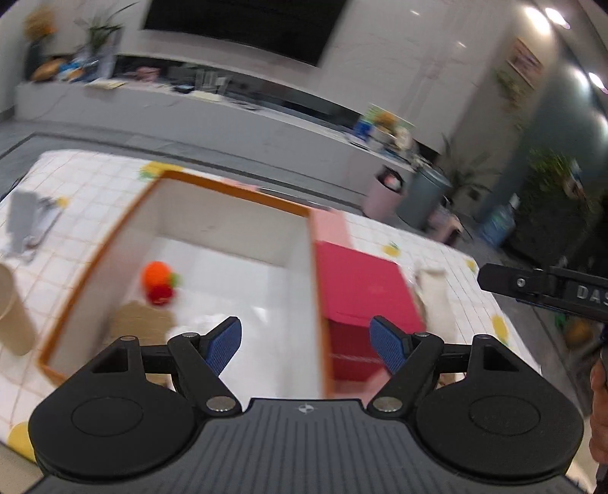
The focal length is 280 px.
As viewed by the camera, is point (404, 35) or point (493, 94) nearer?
point (404, 35)

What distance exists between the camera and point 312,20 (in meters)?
1.218

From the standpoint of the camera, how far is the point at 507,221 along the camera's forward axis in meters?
2.103

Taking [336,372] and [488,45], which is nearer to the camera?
[336,372]

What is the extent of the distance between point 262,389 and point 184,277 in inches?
6.82

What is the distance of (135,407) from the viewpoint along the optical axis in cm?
5.1

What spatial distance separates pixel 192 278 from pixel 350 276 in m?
0.202

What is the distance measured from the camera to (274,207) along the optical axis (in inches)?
14.24

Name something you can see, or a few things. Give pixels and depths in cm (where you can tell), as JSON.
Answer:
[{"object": "tan fluffy toy", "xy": [143, 323], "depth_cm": 24.2}, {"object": "paper cup", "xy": [10, 310]}, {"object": "red box", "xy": [361, 281], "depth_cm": 28.6}, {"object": "grey phone stand", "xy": [25, 220]}, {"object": "orange-rimmed white box", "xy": [236, 192], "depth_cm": 34.5}]

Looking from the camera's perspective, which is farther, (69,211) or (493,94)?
(493,94)

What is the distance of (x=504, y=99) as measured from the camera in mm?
1619

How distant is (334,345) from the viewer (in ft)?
0.847

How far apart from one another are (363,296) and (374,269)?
0.054 metres

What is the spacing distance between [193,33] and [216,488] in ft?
6.119

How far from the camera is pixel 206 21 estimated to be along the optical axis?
1143mm

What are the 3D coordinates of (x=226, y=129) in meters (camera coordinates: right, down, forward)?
(-0.459, -0.714, 1.478)

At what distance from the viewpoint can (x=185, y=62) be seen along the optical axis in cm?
135.9

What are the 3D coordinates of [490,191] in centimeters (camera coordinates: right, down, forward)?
(156.8, -52.8, 199.1)
